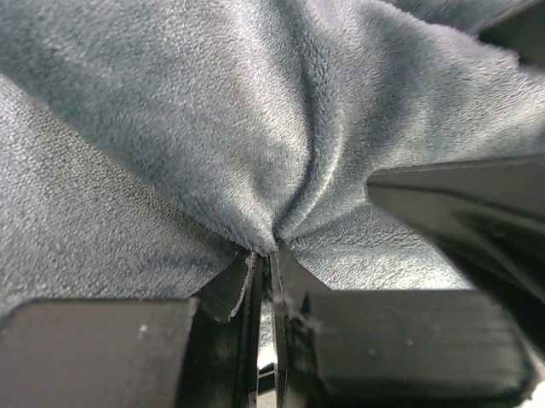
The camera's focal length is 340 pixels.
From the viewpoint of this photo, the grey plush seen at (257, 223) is 12.1 cm away.
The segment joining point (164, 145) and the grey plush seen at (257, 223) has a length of 4.2 cm.
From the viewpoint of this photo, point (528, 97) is 12.3 cm away.
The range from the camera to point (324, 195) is 12.8 cm.
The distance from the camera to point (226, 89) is 10.4 cm.
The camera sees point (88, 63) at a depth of 9.2 cm.
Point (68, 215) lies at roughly 10.8 cm from the camera.
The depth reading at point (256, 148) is 11.2 cm.
